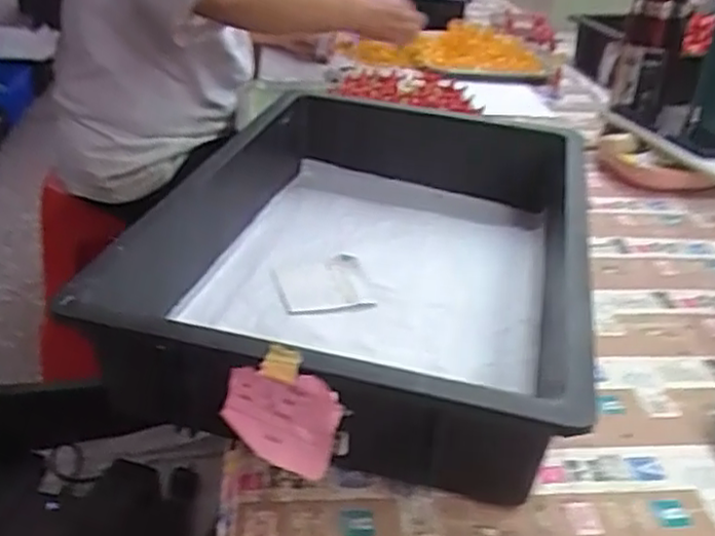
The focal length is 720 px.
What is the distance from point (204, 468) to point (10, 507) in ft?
0.64

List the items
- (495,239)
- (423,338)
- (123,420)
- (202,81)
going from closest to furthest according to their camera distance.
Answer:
1. (423,338)
2. (495,239)
3. (123,420)
4. (202,81)

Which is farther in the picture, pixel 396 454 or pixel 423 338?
pixel 423 338

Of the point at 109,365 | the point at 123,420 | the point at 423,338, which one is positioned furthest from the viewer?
the point at 123,420

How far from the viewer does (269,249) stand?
25.89 inches

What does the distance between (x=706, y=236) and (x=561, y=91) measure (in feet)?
1.72

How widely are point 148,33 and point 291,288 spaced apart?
0.76 meters

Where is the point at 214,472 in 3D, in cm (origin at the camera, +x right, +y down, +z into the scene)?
(-15.1, 21.6, 76.2)

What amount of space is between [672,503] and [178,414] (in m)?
0.31

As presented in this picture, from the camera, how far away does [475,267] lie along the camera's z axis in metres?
0.64

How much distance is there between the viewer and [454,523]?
16.58 inches

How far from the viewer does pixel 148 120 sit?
128.0 cm

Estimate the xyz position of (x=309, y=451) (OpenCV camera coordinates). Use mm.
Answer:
(-26, 101, 398)

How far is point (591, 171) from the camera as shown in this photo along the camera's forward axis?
0.84m

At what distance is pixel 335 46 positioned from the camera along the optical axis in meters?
1.46

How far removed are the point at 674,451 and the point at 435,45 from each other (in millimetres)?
1066

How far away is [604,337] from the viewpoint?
59.2cm

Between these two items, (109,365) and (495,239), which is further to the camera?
(495,239)

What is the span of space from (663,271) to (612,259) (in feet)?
0.16

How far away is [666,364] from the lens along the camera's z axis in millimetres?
564

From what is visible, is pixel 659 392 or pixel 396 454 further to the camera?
pixel 659 392

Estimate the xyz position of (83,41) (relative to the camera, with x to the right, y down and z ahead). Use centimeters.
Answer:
(-46.0, -38.1, 121.5)

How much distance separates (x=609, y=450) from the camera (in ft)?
1.58
